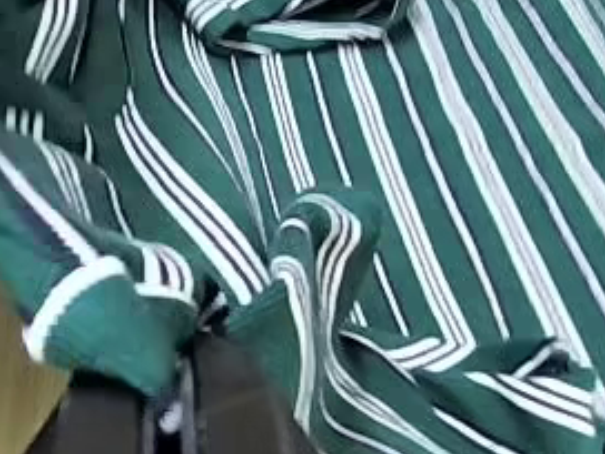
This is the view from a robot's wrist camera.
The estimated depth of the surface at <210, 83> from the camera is 0.26 meters.
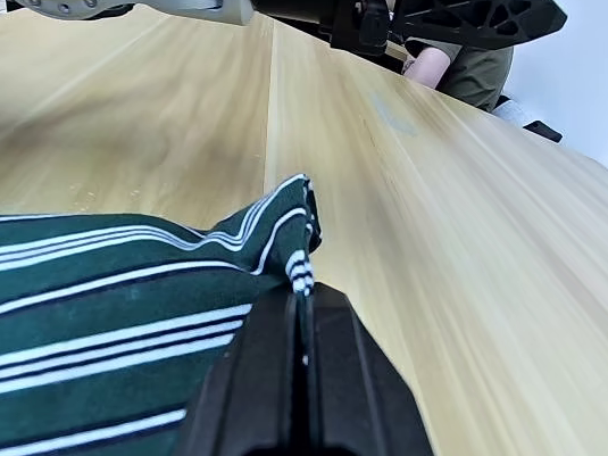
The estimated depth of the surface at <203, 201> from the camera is 0.21 meters.
